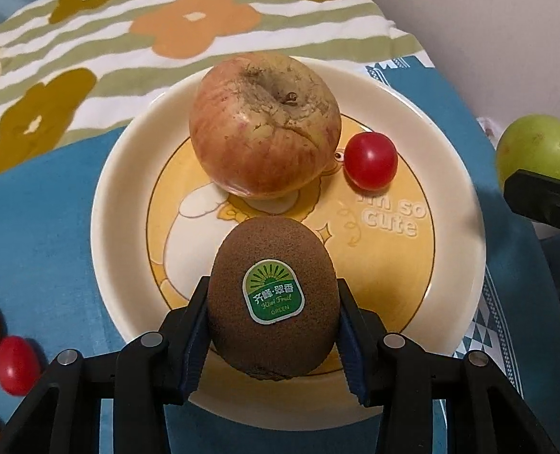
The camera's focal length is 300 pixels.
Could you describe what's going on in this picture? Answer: A black gripper is around a brown round object over a plate with a yellow center, which also has a wrinkled apple and a small red fruit on it. The plate sits on blue fabric, with a striped, flower-patterned cloth behind it. Another red fruit and part of a green one show at the edges.
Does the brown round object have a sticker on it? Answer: Yes, there is a green sticker on its side.
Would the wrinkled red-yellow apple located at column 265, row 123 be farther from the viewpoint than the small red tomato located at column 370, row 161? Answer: no
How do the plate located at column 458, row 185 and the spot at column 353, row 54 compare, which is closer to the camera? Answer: the plate located at column 458, row 185
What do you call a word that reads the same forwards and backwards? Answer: A palindrome
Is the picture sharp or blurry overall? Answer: Mostly sharp
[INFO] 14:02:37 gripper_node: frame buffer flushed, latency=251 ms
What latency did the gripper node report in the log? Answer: 251 ms
